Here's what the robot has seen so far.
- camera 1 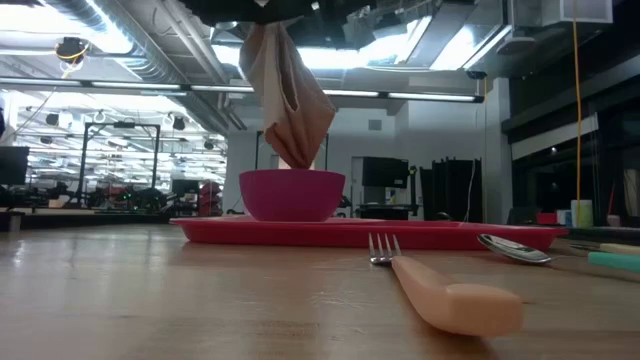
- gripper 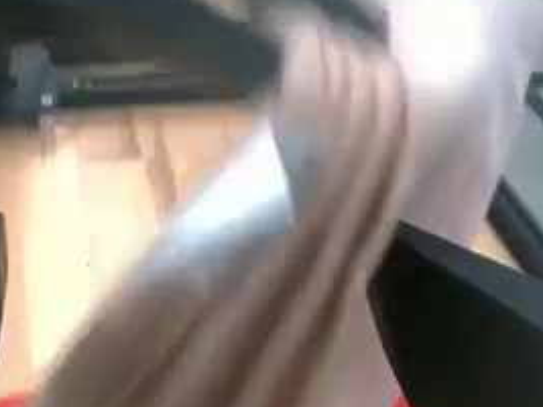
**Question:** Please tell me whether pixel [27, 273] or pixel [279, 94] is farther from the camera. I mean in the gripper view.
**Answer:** pixel [27, 273]

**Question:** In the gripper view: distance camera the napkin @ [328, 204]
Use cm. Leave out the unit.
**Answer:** 10.1

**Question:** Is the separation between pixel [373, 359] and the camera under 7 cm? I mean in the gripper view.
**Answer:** No.

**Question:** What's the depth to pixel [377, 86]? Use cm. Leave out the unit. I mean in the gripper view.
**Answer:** 9.4

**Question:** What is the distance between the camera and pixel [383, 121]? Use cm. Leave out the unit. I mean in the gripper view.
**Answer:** 9.7

